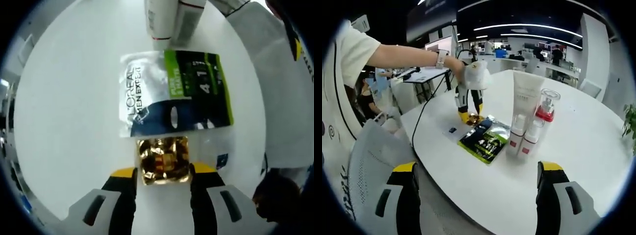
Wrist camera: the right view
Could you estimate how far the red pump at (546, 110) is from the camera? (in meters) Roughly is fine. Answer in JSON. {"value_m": 0.16}
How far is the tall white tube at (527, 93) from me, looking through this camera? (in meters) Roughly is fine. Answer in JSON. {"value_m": 0.18}
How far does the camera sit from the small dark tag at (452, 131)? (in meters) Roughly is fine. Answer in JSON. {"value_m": 0.34}
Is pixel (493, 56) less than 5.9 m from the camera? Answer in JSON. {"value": true}
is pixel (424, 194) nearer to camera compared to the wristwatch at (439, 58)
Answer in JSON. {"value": true}
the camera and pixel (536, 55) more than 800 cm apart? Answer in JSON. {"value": false}
